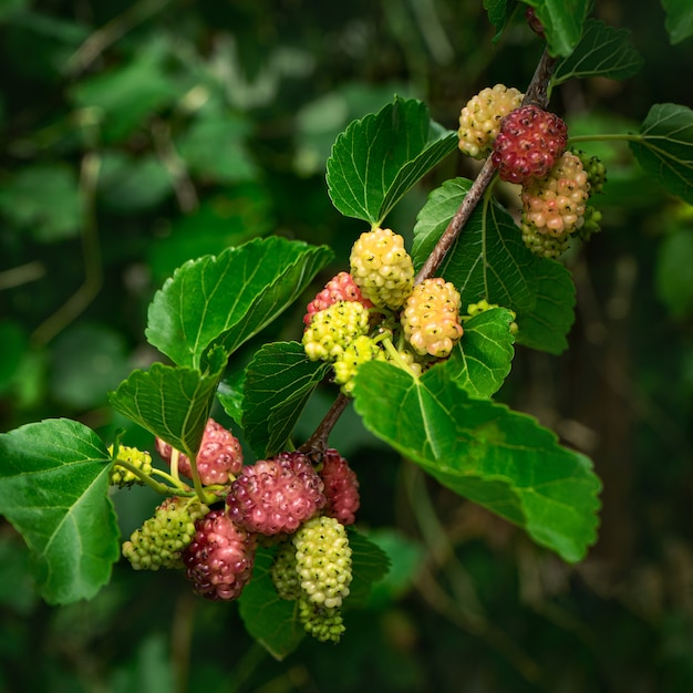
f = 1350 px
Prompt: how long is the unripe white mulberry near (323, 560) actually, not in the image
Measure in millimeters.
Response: 19 millimeters

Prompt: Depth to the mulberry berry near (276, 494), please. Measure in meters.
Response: 0.28 meters

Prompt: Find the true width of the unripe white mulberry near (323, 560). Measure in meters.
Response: 0.01 meters

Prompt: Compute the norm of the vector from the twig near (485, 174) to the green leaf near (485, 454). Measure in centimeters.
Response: 7 centimeters

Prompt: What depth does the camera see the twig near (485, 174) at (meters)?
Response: 0.29 meters

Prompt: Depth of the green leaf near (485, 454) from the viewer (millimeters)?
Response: 256 millimeters

